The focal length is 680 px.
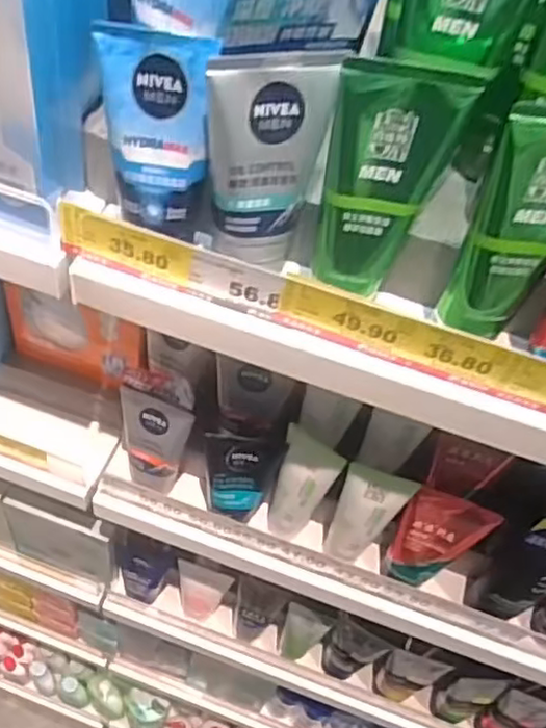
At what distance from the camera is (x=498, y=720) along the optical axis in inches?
32.57

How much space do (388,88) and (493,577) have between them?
450mm

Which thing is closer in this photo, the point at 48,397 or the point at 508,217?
the point at 508,217

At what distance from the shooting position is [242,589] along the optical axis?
2.699ft

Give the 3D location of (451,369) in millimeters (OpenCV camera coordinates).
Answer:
(108, 11, 459)

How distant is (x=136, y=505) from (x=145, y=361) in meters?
0.15

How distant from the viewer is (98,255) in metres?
0.48

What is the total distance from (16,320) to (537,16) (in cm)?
49.8

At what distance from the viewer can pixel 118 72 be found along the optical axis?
1.344 ft

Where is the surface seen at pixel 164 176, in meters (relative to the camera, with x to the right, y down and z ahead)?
(-0.067, -0.103, 0.438)

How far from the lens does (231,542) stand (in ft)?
2.22

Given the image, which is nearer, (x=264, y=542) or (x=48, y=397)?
(x=264, y=542)

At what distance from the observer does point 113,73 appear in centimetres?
41.0

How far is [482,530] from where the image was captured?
1.976ft

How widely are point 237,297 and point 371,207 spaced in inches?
3.75

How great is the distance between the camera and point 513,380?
17.82 inches

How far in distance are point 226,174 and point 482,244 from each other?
146 millimetres

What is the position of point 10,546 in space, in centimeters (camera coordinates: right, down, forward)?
(-36.4, 25.0, 87.7)

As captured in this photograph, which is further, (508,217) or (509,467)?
(509,467)

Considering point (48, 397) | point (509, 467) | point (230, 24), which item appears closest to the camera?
point (230, 24)

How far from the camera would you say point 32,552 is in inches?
34.19

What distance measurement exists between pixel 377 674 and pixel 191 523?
1.326 feet

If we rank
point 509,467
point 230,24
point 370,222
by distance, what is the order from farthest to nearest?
point 509,467
point 370,222
point 230,24
